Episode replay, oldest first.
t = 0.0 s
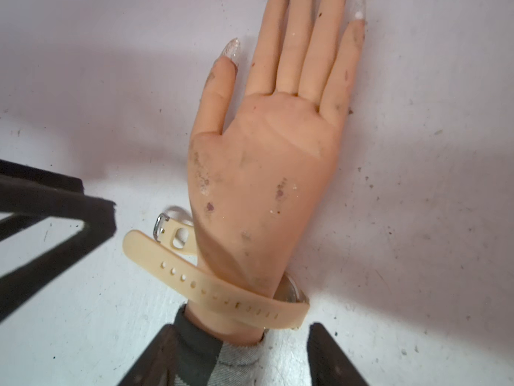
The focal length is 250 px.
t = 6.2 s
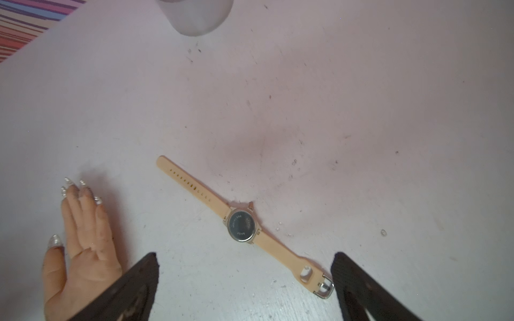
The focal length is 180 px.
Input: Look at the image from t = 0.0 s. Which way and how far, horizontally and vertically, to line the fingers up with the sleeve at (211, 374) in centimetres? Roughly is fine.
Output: Shift it 2 cm to the left and 4 cm down.
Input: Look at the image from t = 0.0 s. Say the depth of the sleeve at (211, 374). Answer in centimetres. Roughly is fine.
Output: 13 cm from the camera.
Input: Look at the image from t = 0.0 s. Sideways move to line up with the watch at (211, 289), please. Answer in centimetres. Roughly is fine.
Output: Around 2 cm to the left.
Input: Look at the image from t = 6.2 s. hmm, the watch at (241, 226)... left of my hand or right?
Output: left
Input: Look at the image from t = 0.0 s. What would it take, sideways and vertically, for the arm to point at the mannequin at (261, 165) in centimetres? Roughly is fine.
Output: Move the gripper 1 cm to the right and 4 cm up.
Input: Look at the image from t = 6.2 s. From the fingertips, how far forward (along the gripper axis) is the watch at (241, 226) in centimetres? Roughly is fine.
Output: 8 cm forward.
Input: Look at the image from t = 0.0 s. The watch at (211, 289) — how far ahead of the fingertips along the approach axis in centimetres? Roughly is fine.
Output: About 2 cm along the axis.
